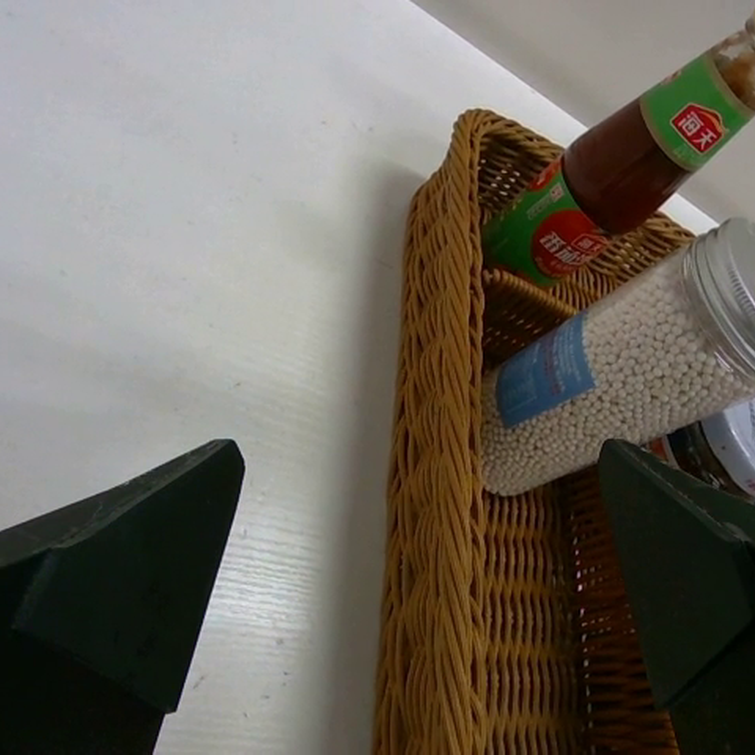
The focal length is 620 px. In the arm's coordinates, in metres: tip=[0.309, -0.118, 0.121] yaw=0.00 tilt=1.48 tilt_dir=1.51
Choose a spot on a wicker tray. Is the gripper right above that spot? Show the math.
Wicker tray: at (513, 653)
Spot straight below the gripper: (253, 564)
Gap right in the image ≈ 0.117 m
Gap up in the image ≈ -0.020 m
Image right, in the arm's axes = (cos(yaw), sin(yaw)) = (cos(0.00), sin(0.00)) = (1.000, 0.000)
Image up, in the arm's axes = (-sin(yaw), cos(yaw)) = (0.000, 1.000)
Move = gap right · image right + gap up · image up = 0.117 · (1.000, 0.000) + (-0.020) · (0.000, 1.000) = (0.117, -0.020) m
Goal = tip + move = (0.309, -0.118) + (0.117, -0.020) = (0.426, -0.138) m
Distance to move = √(0.117² + (-0.020)²) = 0.119 m
Lined up (within 0.02 m)? 0.119 ≥ 0.02, so no
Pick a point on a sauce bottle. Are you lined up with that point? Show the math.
Sauce bottle: at (628, 164)
Spot straight below the gripper: (253, 564)
Gap right in the image ≈ 0.097 m
Gap up in the image ≈ 0.165 m
Image right, in the arm's axes = (cos(yaw), sin(yaw)) = (cos(0.00), sin(0.00)) = (1.000, 0.000)
Image up, in the arm's axes = (-sin(yaw), cos(yaw)) = (0.000, 1.000)
Move = gap right · image right + gap up · image up = 0.097 · (1.000, 0.000) + 0.165 · (0.000, 1.000) = (0.097, 0.165) m
Goal = tip + move = (0.309, -0.118) + (0.097, 0.165) = (0.406, 0.047) m
Distance to move = √(0.097² + 0.165²) = 0.191 m
Lined up (within 0.02 m)? 0.191 ≥ 0.02, so no
